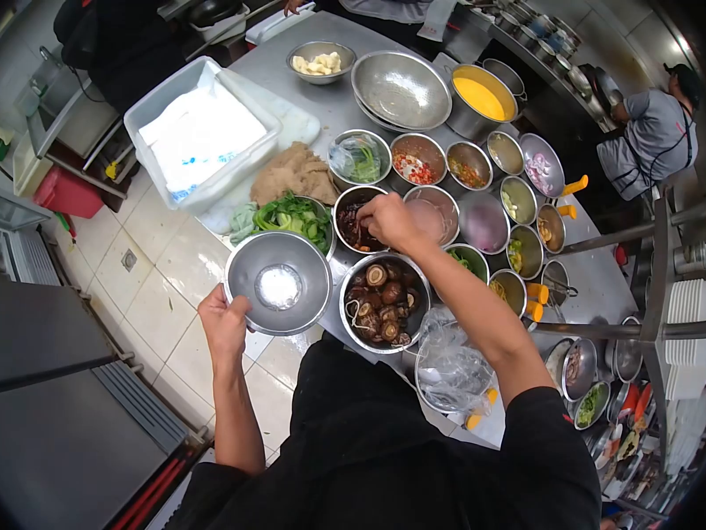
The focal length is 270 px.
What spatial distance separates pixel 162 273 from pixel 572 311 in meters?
1.761

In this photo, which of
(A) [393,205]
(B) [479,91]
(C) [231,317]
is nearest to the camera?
(C) [231,317]

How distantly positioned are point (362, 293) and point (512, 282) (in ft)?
1.183

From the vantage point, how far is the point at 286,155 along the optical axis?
50.4cm

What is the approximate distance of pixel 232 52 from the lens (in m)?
1.072

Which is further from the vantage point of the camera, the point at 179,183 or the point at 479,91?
the point at 479,91

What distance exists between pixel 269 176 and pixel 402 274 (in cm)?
31.6

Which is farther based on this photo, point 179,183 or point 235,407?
point 179,183

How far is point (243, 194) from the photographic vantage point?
19.89 inches

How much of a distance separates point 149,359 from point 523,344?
159.7 centimetres

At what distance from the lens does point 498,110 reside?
1.851 feet

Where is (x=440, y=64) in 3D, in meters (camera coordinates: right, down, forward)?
(0.496, -1.090, 1.125)

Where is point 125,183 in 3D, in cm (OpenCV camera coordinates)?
(-133.7, -47.7, 112.0)

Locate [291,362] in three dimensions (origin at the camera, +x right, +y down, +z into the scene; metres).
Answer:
(-0.304, 0.489, 1.265)

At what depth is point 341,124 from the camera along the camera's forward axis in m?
0.577

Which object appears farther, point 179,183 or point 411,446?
point 179,183

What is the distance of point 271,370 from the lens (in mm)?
1223

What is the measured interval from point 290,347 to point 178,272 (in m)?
0.713

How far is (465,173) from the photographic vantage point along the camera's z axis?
59.9 centimetres

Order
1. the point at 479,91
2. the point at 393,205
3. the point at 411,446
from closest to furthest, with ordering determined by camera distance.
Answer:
the point at 411,446 → the point at 393,205 → the point at 479,91

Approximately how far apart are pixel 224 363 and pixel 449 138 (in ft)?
2.272

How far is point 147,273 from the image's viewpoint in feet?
3.761

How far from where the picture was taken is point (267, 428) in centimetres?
116.2
